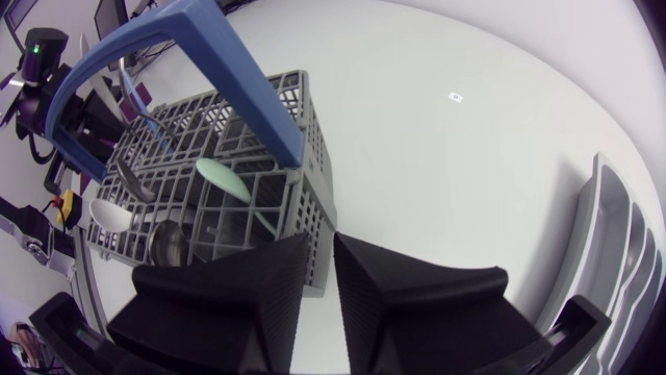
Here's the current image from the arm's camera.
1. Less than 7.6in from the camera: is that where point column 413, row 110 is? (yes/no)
no
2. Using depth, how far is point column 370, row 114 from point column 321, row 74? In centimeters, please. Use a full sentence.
The 3D distance between point column 370, row 114 and point column 321, row 74 comes to 11.8cm.
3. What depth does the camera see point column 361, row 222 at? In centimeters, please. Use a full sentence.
Point column 361, row 222 sits 21.9cm from the camera.
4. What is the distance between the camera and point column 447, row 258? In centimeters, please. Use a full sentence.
Relative to the camera, point column 447, row 258 sits at a depth of 18.3cm.
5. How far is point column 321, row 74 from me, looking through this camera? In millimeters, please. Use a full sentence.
The camera sees point column 321, row 74 at a depth of 342mm.
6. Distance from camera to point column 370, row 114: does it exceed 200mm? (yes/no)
yes
